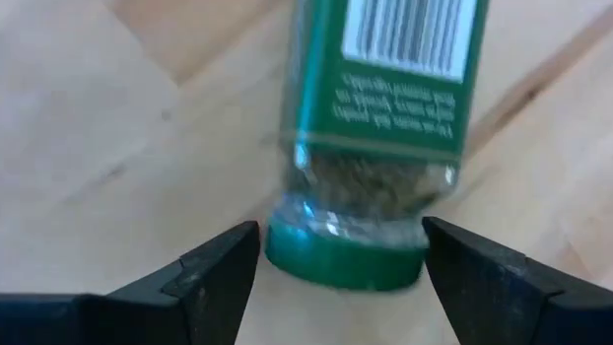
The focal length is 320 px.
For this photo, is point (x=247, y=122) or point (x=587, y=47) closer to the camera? Point (x=247, y=122)
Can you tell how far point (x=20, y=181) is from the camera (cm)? 9.5 cm
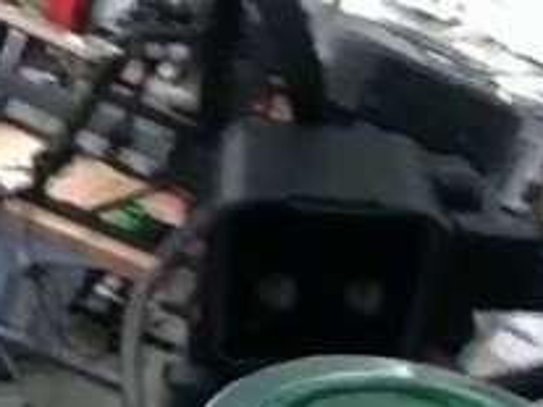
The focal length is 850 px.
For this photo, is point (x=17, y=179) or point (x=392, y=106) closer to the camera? Point (x=392, y=106)
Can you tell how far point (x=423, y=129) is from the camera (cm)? 24.4 cm
